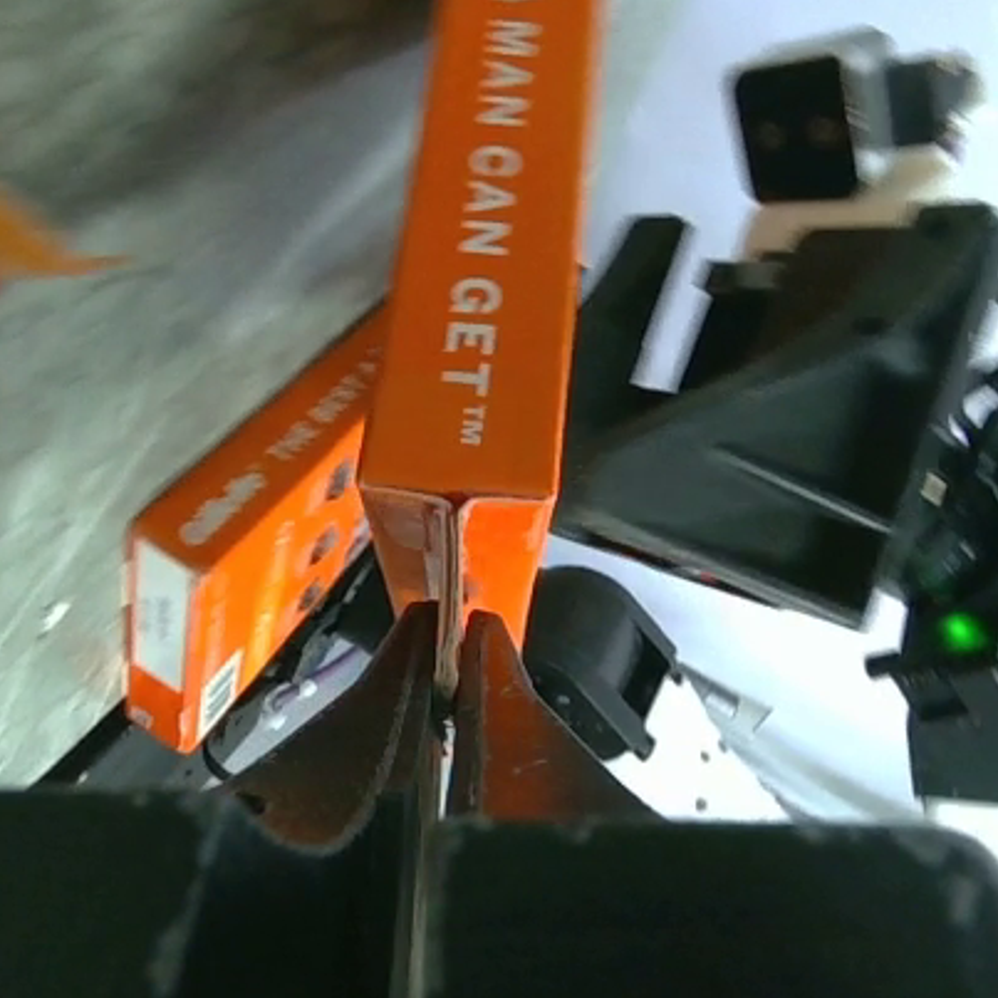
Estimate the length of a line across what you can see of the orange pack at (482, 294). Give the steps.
Real span ~ 2.3 cm
Edge pixels: (396, 285), (575, 304)
Span in pixels = sqrt((575 - 396)**2 + (304 - 285)**2) = 180 px
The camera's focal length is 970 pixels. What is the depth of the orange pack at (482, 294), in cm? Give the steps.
Depth = focal length * real span / span in pixels = 970 * 2.3 / 180 = 12.4 cm
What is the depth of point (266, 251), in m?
0.226
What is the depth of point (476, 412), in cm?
11.9
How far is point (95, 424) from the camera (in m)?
0.198
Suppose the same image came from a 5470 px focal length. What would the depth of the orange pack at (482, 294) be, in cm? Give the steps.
Depth = focal length * real span / span in pixels = 5470 * 2.3 / 180 = 69.9 cm
